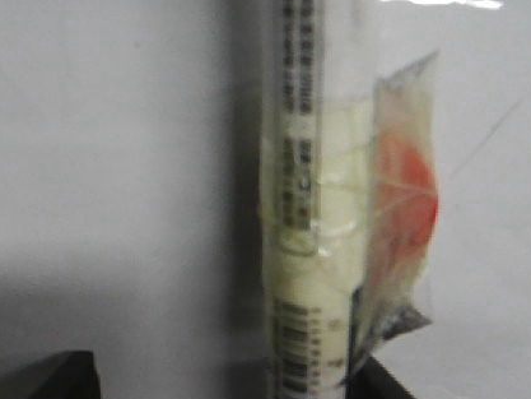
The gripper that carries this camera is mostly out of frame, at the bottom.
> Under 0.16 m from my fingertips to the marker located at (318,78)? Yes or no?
Yes
